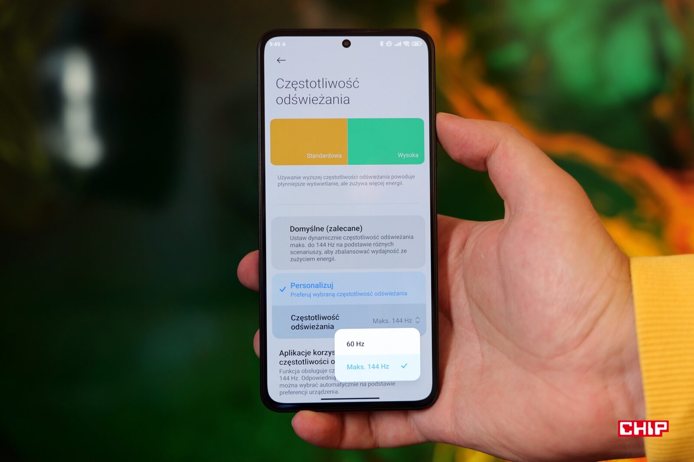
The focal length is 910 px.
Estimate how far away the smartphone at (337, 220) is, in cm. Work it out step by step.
Opposite edges: (344, 30), (347, 411)
Real size across the line of sight: about 16.2 cm
Apparent size = sqrt((347 - 344)^2 + (411 - 30)^2) = 381 px
Distance = focal length * real size / apparent size = 910 * 16.2 / 381 = 38.7 cm
